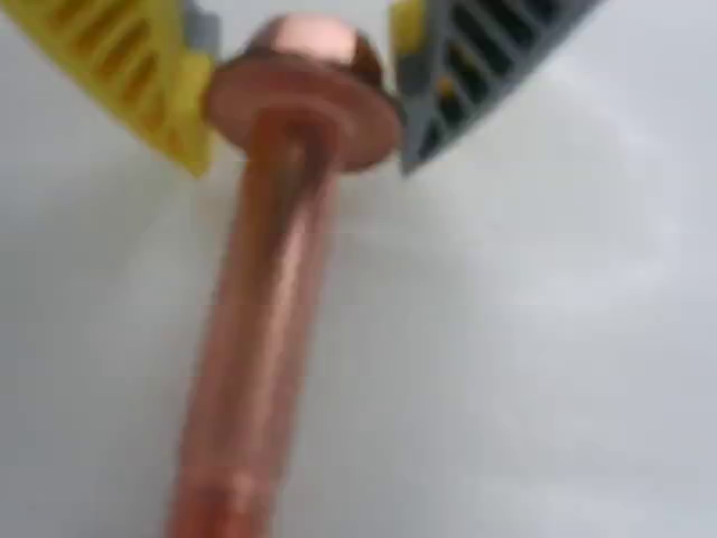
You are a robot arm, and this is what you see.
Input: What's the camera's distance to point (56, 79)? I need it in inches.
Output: 5.0
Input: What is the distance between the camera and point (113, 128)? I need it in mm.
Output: 131
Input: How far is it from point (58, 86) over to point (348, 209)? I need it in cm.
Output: 7.9
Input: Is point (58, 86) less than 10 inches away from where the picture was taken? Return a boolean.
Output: True
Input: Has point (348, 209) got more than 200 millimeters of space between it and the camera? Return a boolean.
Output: False
